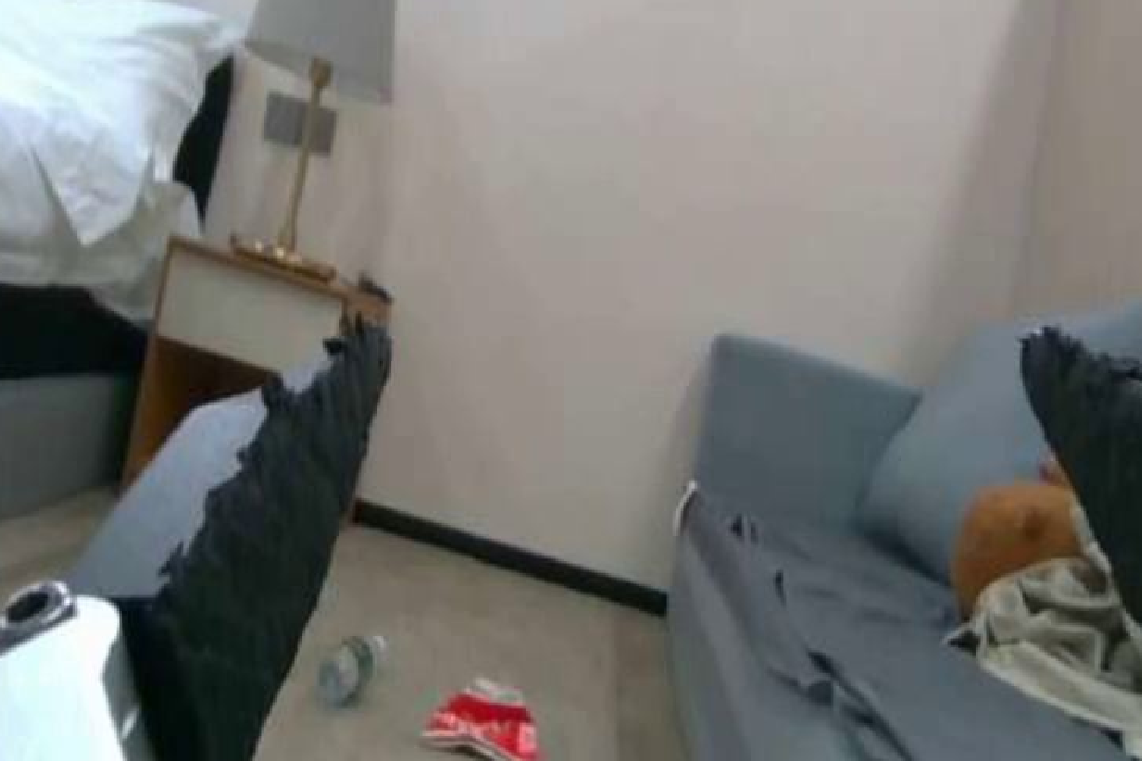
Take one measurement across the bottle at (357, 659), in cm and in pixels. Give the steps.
Real span: about 13.8 cm
Endpoints: (321, 699), (380, 635)
Span in the image = sqrt((380 - 321)^2 + (699 - 635)^2) = 87 px
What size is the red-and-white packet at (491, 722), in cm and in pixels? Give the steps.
Real span: about 15.1 cm
Endpoints: (440, 706), (537, 736)
Span in the image = sqrt((537 - 440)^2 + (736 - 706)^2) = 102 px
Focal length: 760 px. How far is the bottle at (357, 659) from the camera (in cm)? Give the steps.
Depth = focal length * real span / span in the image = 760 * 13.8 / 87 = 120.6 cm
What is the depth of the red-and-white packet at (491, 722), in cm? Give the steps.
Depth = focal length * real span / span in the image = 760 * 15.1 / 102 = 112.5 cm
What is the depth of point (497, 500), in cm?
198.1
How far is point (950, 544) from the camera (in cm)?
134.2
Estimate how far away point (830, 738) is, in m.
0.61
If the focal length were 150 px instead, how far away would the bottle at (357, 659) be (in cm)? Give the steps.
Depth = focal length * real span / span in the image = 150 * 13.8 / 87 = 23.8 cm
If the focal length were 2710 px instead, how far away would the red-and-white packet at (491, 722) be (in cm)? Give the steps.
Depth = focal length * real span / span in the image = 2710 * 15.1 / 102 = 401.2 cm
